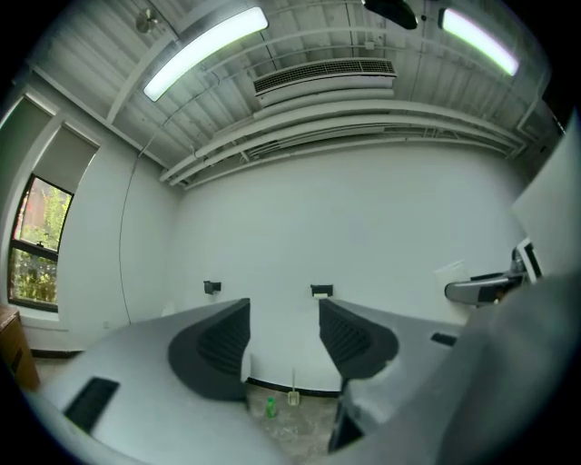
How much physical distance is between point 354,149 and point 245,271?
178.0 cm

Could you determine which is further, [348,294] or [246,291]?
[246,291]

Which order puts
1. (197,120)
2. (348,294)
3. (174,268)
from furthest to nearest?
1. (174,268)
2. (197,120)
3. (348,294)

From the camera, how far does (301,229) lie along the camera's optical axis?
125.6cm

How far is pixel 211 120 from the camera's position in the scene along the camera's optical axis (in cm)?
125.0

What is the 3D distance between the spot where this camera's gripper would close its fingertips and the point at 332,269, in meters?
1.067

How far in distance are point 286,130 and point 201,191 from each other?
5.108ft

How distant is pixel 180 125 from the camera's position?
118.8 centimetres

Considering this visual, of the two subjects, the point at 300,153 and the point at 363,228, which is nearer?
the point at 363,228

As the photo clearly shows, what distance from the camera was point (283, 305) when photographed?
3.629ft

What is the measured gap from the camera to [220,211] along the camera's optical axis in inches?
63.94

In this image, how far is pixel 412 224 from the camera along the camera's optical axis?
985 millimetres

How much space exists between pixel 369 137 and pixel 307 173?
0.919 meters

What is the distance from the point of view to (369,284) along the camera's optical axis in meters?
0.971

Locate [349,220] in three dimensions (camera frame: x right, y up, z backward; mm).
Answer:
(520, 105, -1161)

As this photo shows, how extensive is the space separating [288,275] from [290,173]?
3.599ft

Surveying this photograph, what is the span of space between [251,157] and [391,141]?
1667mm

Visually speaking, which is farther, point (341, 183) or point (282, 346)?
point (341, 183)

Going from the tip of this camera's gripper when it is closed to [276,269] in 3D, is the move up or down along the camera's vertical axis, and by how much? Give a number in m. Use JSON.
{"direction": "down", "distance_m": 0.286}

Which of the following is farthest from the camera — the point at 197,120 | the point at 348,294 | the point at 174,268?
the point at 174,268

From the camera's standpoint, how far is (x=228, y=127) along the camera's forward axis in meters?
1.354

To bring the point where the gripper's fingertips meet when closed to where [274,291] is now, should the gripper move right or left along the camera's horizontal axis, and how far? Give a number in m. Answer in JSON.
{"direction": "left", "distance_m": 0.151}

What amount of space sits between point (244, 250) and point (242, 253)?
42mm

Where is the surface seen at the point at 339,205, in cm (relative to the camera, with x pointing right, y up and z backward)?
(45.1, 24.6, -122.3)

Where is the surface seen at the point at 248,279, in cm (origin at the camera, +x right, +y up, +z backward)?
(-41.2, -46.1, -126.4)

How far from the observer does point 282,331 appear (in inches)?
40.98

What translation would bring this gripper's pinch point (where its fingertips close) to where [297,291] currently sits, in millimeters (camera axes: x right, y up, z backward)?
(49, -458, -1000)
